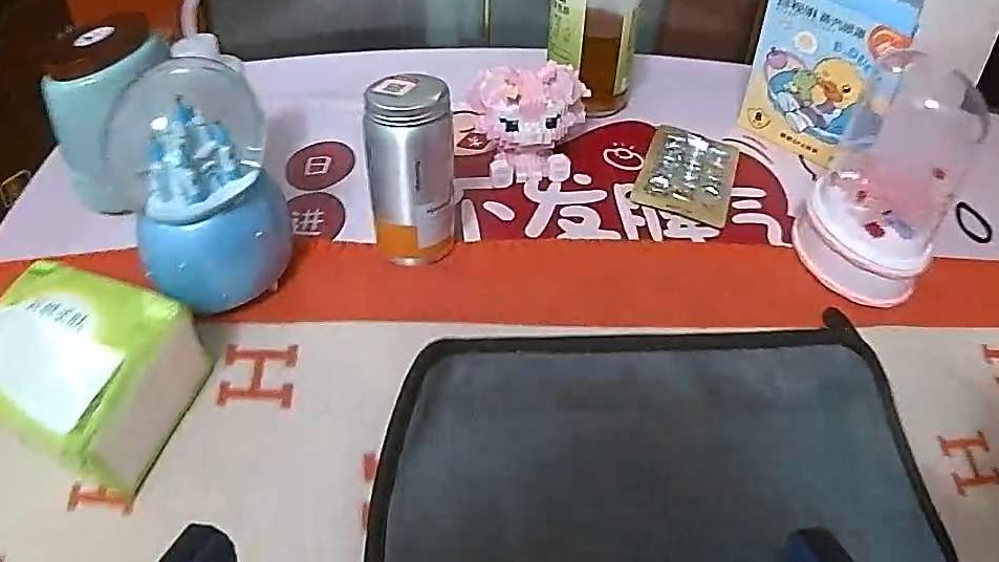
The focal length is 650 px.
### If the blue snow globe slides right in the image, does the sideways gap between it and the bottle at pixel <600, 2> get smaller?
Yes

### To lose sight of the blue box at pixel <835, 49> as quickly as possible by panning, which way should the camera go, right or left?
Left

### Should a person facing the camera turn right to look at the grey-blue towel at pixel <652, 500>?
No

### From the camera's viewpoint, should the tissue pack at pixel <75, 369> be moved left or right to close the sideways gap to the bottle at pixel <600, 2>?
Right

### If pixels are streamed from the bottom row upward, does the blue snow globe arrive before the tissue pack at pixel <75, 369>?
No

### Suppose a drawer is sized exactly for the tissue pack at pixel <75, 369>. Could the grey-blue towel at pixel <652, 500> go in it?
No

